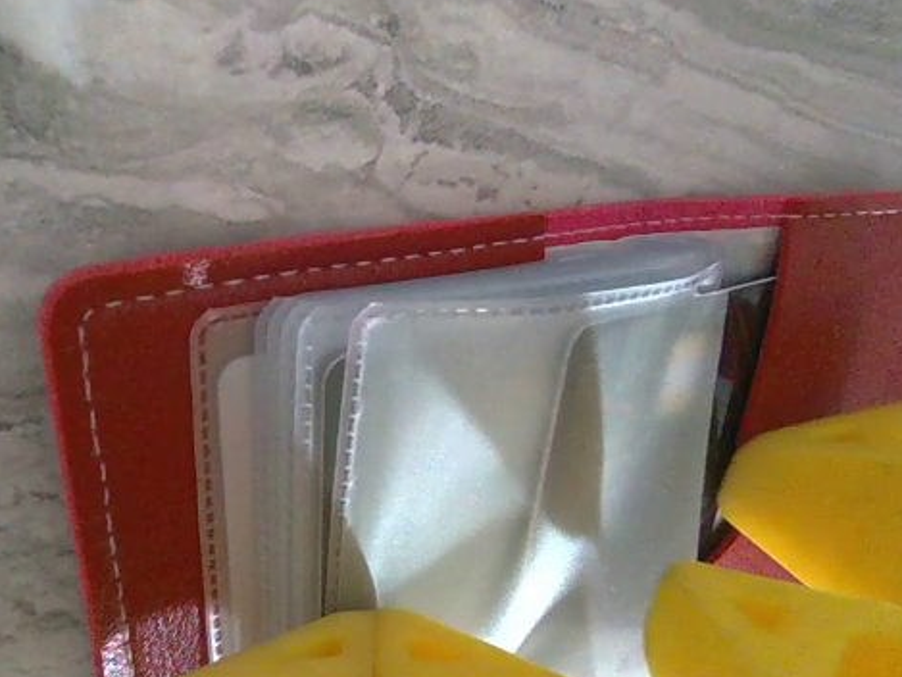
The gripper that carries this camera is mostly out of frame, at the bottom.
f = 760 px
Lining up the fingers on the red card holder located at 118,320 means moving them 0.024m left and 0.045m up.
